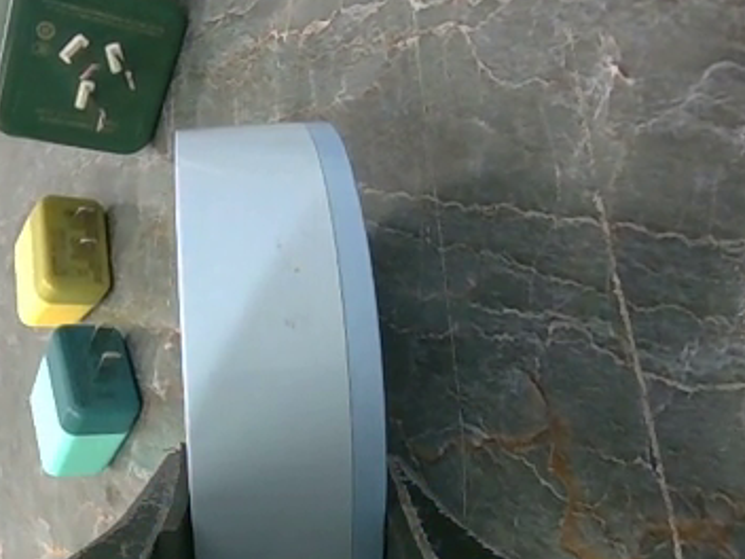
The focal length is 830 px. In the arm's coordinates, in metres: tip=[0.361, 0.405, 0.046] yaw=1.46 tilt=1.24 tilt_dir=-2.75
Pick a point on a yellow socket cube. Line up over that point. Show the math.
Yellow socket cube: at (64, 278)
Going straight down, the gripper lands at: (296, 475)
Gap right in the picture ≈ -0.181 m
Gap up in the picture ≈ 0.070 m
Picture right, in the arm's axes = (cos(yaw), sin(yaw)) = (cos(1.46), sin(1.46)) = (0.111, 0.994)
Picture up, in the arm's axes = (-sin(yaw), cos(yaw)) = (-0.994, 0.111)
Move = gap right · picture right + gap up · picture up = -0.181 · (0.111, 0.994) + 0.070 · (-0.994, 0.111) = (-0.090, -0.172) m
Goal = tip + move = (0.361, 0.405) + (-0.090, -0.172) = (0.271, 0.233) m
Length of the move = √((-0.090)² + (-0.172)²) = 0.194 m
Already lined up (within 0.02 m)? 0.194 ≥ 0.02, so no
